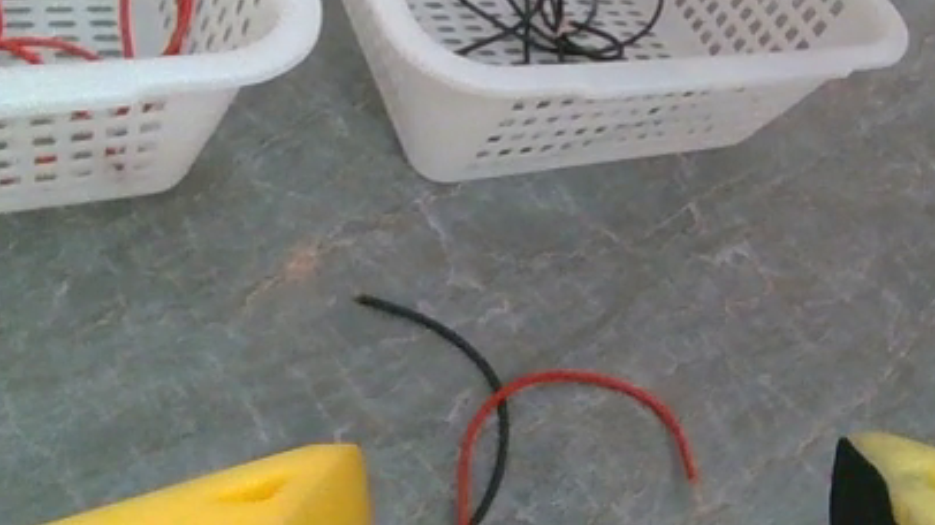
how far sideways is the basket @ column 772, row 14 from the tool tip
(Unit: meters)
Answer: right by 0.094 m
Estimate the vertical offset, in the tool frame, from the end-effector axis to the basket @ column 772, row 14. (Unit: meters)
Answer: down by 0.077 m
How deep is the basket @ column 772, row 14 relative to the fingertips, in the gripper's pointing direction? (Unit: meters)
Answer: 0.408 m
